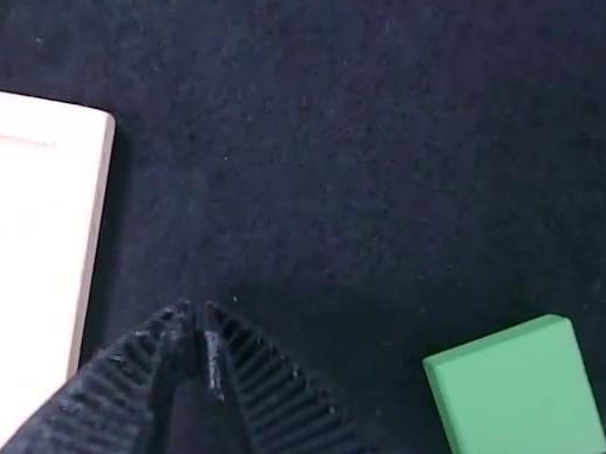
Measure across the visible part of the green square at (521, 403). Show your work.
Physical size ≈ 3.6 cm
Edges: (445, 430), (587, 380)
Size in the image = √((587 − 445)² + (430 − 380)²) = 151 px
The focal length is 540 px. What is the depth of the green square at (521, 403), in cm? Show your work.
Distance from the camera = focal length × physical size / size in the image = 540 × 3.6 / 151 = 12.9 cm
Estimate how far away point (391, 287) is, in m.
0.14
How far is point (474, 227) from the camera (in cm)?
13.9
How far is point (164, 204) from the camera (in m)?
0.14
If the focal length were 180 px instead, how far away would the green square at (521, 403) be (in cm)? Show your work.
Distance from the camera = focal length × physical size / size in the image = 180 × 3.6 / 151 = 4.3 cm
